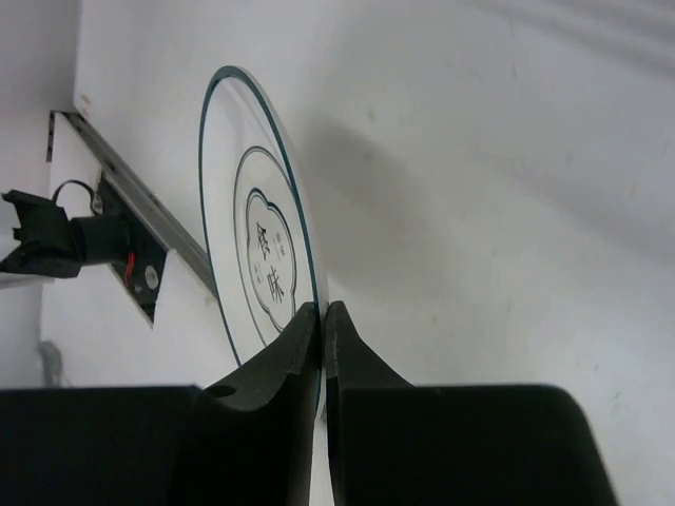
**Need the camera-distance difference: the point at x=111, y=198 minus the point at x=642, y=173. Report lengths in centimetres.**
37.7

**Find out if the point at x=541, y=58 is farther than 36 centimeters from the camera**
Nope

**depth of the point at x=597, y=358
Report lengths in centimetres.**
21.6

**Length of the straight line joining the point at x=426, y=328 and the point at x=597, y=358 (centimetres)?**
10.0

